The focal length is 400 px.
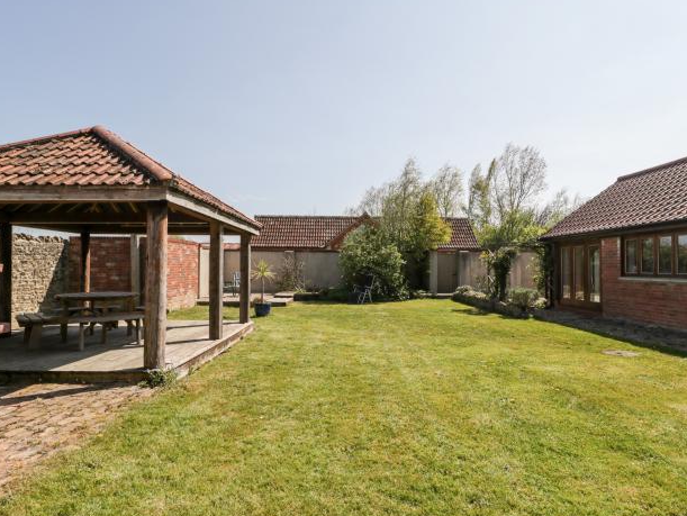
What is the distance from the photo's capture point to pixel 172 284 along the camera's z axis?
13.8 meters

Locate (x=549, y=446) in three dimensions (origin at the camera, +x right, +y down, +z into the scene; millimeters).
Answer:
(1906, 1751, 3657)

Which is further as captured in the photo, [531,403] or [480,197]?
[480,197]

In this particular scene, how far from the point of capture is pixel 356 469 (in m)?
3.24

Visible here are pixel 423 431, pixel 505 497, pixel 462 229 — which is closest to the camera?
pixel 505 497

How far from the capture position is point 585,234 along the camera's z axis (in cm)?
1297

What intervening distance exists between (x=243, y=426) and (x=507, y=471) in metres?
2.55

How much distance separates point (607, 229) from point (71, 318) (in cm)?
1352

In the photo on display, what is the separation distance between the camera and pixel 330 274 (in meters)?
21.2

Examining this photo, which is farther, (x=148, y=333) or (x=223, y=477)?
(x=148, y=333)

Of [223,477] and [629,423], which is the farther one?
[629,423]

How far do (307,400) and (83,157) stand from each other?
502 centimetres

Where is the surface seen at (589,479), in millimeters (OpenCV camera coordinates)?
(1939, 1745, 3102)

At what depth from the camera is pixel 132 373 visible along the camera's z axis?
18.4 feet

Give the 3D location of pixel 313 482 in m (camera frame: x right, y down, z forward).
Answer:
(-0.23, 1.72, 3.03)

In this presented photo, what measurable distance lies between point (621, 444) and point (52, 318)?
795 centimetres

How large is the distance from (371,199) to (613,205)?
15.2 m

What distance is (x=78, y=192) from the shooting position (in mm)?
5313

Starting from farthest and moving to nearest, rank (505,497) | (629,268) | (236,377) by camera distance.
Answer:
(629,268) > (236,377) > (505,497)

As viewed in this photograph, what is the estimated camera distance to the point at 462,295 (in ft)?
58.7

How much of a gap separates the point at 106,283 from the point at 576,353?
13167 mm

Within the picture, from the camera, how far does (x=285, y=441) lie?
12.4 ft

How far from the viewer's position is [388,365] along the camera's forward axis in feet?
22.0
